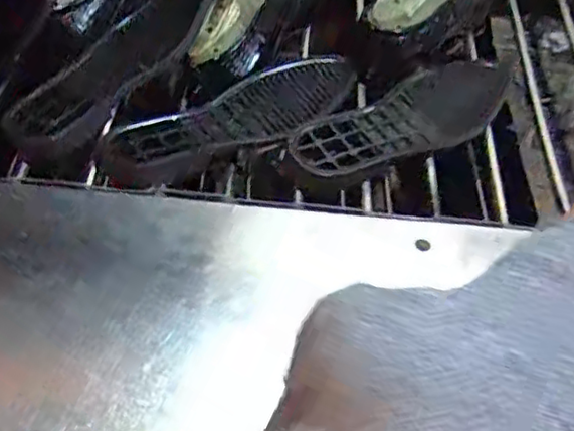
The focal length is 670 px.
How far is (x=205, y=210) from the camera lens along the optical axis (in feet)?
1.908

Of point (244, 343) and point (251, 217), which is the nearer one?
point (244, 343)

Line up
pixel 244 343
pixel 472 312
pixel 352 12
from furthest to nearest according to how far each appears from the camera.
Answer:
pixel 352 12
pixel 244 343
pixel 472 312

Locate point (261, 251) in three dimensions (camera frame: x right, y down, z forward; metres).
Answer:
(-0.021, 0.029, 0.551)

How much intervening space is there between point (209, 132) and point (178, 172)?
0.055 metres

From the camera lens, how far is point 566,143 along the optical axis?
84.0 centimetres

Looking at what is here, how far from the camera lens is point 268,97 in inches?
27.80

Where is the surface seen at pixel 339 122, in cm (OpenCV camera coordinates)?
(5.2, -9.3, 67.4)

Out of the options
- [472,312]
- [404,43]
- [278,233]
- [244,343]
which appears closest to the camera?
[472,312]

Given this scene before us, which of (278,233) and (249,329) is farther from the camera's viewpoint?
(278,233)

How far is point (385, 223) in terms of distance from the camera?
1.910 feet

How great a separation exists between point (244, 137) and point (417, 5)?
0.787 feet

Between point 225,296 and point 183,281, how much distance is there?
37 millimetres

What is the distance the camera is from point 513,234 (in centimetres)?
58.9

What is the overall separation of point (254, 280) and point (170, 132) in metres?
0.209

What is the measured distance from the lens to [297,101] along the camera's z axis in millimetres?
709

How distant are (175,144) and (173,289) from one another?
0.193 metres

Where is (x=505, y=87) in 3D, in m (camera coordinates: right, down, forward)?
(0.260, -0.153, 0.818)

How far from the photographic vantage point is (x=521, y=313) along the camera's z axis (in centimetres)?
21.3

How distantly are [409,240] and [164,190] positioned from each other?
0.748ft

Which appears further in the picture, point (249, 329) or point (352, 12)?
point (352, 12)

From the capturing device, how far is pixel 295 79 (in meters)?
0.740

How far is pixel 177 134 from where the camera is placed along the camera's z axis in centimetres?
66.7
